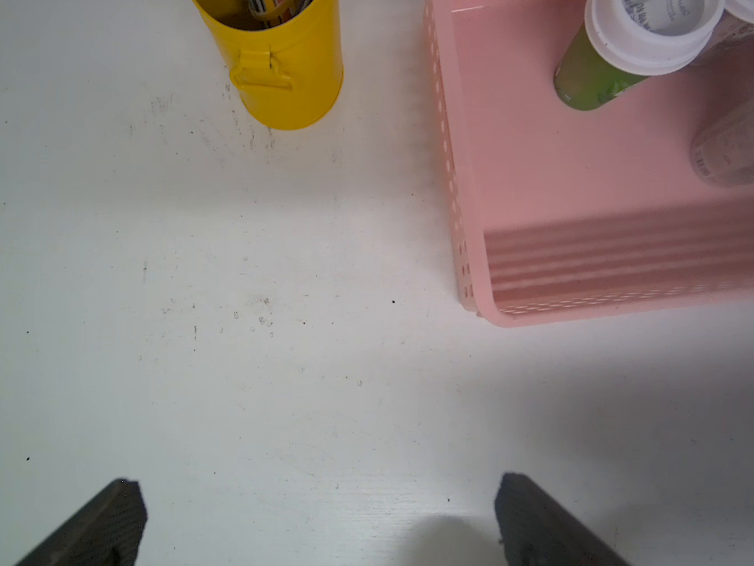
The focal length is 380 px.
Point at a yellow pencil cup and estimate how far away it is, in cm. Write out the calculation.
Position in the image: (284, 62)
Opposite edges: (215, 40), (339, 33)
Span in the image = sqrt((339 - 215)**2 + (40 - 33)**2) = 124 px
True span ~ 8.0 cm
Depth = focal length * true span / span in the image = 380 * 8.0 / 124 = 24.5 cm
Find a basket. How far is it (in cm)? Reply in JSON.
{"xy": [591, 227], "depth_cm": 29.3}
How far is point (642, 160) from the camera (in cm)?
29.3
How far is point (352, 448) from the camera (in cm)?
29.6
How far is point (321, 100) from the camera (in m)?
0.297
